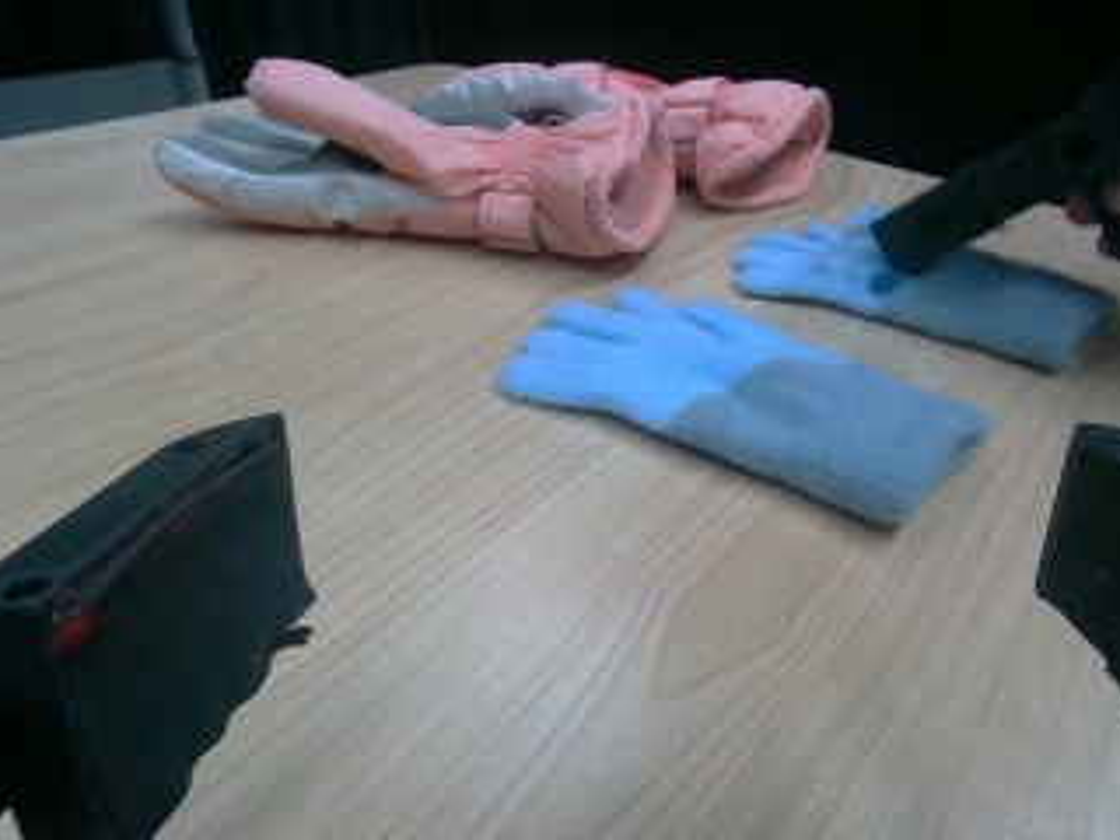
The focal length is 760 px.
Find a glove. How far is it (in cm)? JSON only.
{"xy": [708, 376], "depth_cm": 22.2}
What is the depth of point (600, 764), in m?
0.14
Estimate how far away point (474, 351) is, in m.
0.25
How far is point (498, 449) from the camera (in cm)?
21.0
